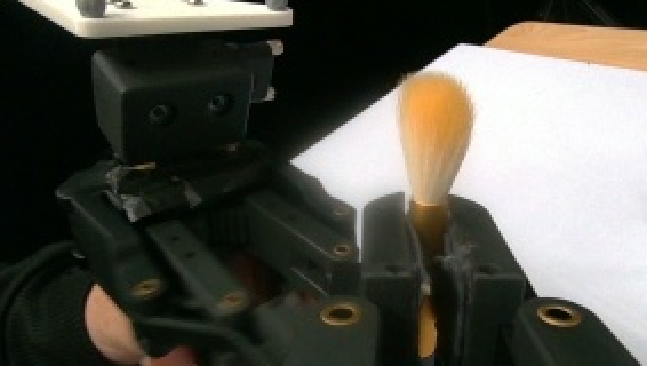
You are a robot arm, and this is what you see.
Query: what's the real distance the spot at pixel x=462, y=33 to the brush at pixel x=435, y=136
Report lengths in centimetres. Return JSON.
Result: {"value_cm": 147.5}
Query: What depth does the camera see the brush at pixel x=435, y=136 at in centimetres? Return JSON.
Result: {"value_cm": 8.3}
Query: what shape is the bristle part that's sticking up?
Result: it's a rounded teardrop shape, wider at the top and narrowing toward the handle.
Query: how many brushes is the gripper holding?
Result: just one
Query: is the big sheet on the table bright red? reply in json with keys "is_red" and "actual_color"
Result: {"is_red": false, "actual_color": "white"}
Query: Say the depth of the spot at pixel x=35, y=42. Report lengths in centimetres. Return JSON.
Result: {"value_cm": 94.3}
